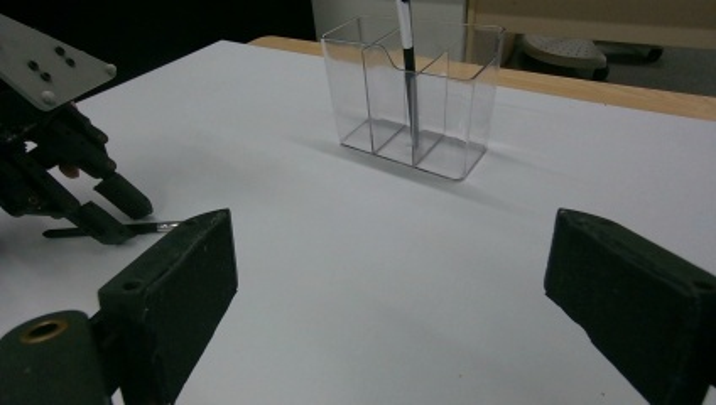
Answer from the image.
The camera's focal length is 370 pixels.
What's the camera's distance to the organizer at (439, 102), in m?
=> 0.257 m
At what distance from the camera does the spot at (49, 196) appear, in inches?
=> 9.4 in
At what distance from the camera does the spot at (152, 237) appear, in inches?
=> 11.2 in
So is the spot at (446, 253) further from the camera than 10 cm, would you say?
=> yes
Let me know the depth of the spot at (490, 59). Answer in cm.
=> 25.2 cm
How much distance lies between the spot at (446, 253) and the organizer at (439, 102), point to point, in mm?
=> 105 mm
